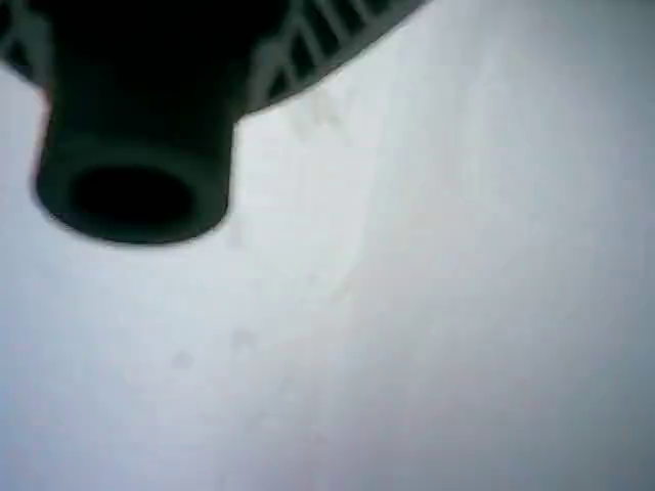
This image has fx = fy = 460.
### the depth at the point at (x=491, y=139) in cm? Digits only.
12.1

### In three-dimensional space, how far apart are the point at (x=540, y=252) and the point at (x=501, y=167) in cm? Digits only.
2.6

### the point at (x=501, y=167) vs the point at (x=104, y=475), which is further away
point at (x=104, y=475)

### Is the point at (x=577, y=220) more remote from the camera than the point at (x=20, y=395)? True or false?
False.

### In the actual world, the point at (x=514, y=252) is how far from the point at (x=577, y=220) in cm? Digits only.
1.8

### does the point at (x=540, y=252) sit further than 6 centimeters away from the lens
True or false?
True.

